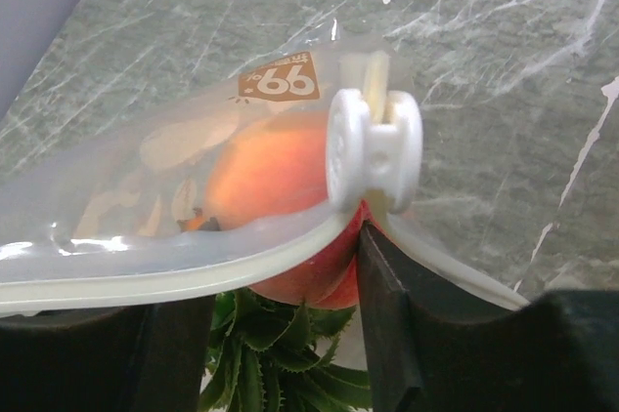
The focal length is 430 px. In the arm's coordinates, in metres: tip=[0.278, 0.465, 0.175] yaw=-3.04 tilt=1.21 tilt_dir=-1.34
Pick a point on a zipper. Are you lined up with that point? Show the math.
Zipper: at (130, 284)
Spot straight below the gripper: (376, 275)
Offset right in the picture ≈ -0.011 m
Offset up in the picture ≈ -0.022 m
Picture right, in the arm's axes = (cos(yaw), sin(yaw)) = (cos(-3.04), sin(-3.04)) = (-0.995, -0.101)
Picture up, in the arm's axes = (-sin(yaw), cos(yaw)) = (0.101, -0.995)
Move = offset right × picture right + offset up × picture up = -0.011 × (-0.995, -0.101) + (-0.022) × (0.101, -0.995) = (0.009, 0.023) m
New position = tip + move = (0.278, 0.465) + (0.009, 0.023) = (0.287, 0.488) m
Distance to move = √(0.009² + 0.023²) = 0.025 m
Lined up (within 0.02 m)? 0.025 ≥ 0.02, so no
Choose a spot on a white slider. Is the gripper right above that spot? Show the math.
White slider: at (373, 149)
Spot straight below the gripper: (376, 275)
Offset right in the picture ≈ 0.036 m
Offset up in the picture ≈ 0.015 m
Picture right, in the arm's axes = (cos(yaw), sin(yaw)) = (cos(-3.04), sin(-3.04)) = (-0.995, -0.101)
Picture up, in the arm's axes = (-sin(yaw), cos(yaw)) = (0.101, -0.995)
Move = offset right × picture right + offset up × picture up = 0.036 × (-0.995, -0.101) + 0.015 × (0.101, -0.995) = (-0.034, -0.019) m
New position = tip + move = (0.278, 0.465) + (-0.034, -0.019) = (0.244, 0.446) m
Distance to move = √((-0.034)² + (-0.019)²) = 0.039 m
Lined up (within 0.02 m)? 0.039 ≥ 0.02, so no
